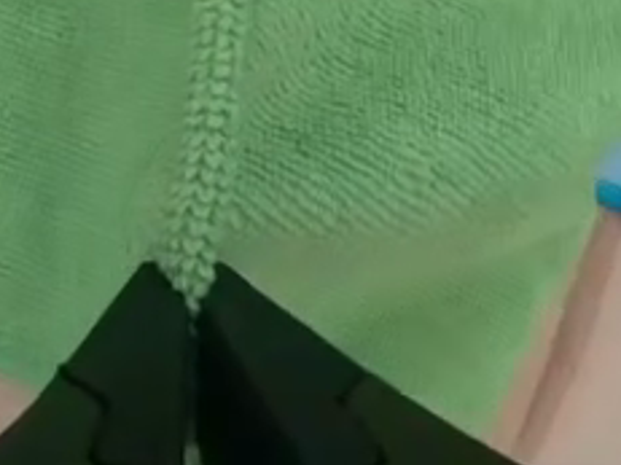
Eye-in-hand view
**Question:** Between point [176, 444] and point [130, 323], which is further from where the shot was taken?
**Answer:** point [130, 323]

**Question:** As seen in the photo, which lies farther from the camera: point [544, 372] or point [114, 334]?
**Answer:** point [544, 372]

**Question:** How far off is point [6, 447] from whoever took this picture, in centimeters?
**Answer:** 6.1 cm

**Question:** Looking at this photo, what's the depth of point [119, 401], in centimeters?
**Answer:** 6.9 cm

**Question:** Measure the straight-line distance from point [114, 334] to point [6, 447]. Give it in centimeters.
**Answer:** 2.2 cm

